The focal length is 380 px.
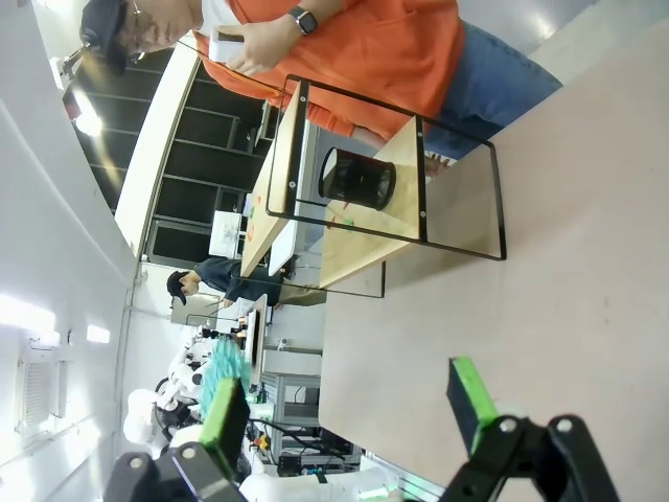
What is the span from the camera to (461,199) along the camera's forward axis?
0.658 meters

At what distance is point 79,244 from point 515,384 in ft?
12.106

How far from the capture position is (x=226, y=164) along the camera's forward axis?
5939 mm

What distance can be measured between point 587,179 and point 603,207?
0.047 metres

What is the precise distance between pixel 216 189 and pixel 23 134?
164.51 inches

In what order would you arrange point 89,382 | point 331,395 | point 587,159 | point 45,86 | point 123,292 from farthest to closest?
1. point 123,292
2. point 89,382
3. point 45,86
4. point 331,395
5. point 587,159

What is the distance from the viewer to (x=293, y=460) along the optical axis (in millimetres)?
2298

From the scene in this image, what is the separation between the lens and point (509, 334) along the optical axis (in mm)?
495

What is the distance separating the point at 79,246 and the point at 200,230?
270.9cm

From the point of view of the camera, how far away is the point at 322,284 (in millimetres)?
814

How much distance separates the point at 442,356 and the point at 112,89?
650.9cm

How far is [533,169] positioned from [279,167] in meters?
0.364

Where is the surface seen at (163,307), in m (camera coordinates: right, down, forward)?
(-2.552, 0.729, 5.166)

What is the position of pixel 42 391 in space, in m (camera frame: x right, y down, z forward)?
(-2.417, 1.095, 2.281)

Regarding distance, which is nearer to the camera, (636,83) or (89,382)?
(636,83)

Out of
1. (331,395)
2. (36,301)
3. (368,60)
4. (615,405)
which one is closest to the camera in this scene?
(615,405)

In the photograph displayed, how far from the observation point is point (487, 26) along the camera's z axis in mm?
1553

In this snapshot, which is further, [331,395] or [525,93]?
[331,395]

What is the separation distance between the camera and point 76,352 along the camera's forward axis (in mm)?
3094

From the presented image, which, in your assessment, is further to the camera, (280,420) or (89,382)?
(89,382)

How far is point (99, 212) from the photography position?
338.3cm

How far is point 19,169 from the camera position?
173.5cm

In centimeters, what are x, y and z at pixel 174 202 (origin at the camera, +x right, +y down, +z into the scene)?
(-255.0, -89.6, 553.8)
